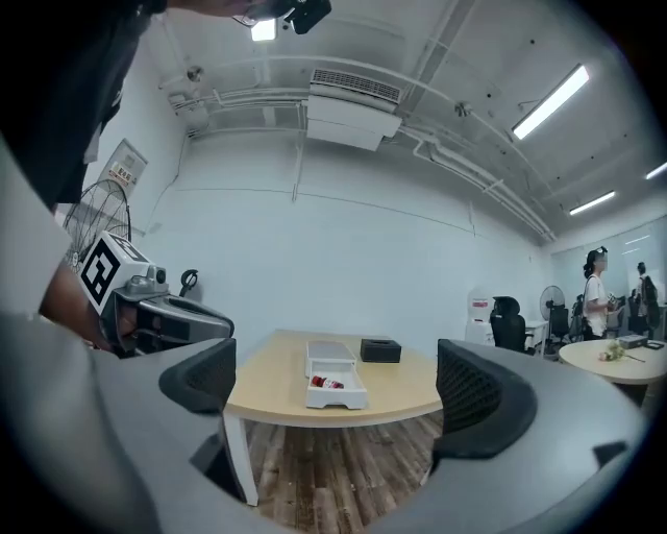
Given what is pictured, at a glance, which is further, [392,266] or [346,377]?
[392,266]

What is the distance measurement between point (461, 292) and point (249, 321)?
7.933 ft

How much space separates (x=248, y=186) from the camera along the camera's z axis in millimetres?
1545

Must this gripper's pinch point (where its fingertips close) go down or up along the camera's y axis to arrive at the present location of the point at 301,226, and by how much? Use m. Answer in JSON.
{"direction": "up", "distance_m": 0.423}

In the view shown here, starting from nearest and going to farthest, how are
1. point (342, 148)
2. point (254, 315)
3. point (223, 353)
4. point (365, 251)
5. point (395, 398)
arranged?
point (223, 353)
point (395, 398)
point (254, 315)
point (365, 251)
point (342, 148)

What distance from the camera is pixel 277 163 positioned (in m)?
1.650

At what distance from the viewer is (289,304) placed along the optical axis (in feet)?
4.518

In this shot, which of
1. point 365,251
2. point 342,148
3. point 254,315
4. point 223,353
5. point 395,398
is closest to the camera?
point 223,353

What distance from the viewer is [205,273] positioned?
1.315 m

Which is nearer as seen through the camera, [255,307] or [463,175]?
[255,307]

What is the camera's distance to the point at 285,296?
1386 millimetres

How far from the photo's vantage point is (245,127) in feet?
4.951

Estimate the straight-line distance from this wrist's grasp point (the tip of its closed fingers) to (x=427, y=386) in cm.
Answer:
68.8

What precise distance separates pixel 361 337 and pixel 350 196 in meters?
1.453

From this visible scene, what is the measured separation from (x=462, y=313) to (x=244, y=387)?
2274mm

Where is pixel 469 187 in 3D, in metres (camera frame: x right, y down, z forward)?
(2.414, -1.352, 2.093)

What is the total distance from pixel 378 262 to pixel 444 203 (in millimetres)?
1436

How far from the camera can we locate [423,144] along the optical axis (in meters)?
1.559

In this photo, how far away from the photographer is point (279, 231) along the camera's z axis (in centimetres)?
149.7

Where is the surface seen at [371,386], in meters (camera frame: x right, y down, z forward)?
(0.148, 0.466, 0.501)

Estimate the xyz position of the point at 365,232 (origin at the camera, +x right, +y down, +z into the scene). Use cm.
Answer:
(34.3, -33.4, 161.7)

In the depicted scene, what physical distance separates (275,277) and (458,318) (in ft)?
7.048

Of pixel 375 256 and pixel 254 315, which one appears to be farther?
pixel 375 256

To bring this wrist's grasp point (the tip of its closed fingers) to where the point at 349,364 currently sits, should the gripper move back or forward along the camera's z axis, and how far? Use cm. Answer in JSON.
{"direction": "forward", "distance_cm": 46.6}

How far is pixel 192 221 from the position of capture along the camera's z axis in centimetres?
138.1

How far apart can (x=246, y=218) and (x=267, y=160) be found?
2.700 ft

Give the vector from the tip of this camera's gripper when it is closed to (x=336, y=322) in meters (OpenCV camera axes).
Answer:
(0.039, 0.491, 1.293)
